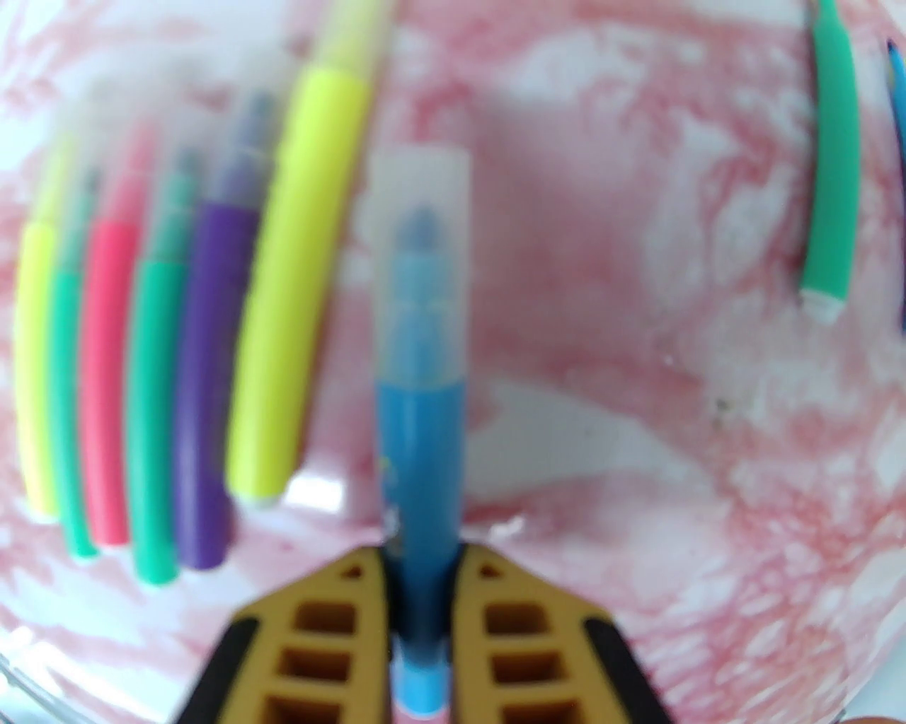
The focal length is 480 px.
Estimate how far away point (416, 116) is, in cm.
9.4
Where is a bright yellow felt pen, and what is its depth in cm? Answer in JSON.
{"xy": [42, 230], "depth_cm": 9.0}
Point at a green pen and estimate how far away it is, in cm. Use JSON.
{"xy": [161, 272], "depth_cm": 9.0}
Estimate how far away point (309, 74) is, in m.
0.083
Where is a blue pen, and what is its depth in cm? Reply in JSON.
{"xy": [420, 197], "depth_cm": 6.3}
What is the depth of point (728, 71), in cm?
8.7
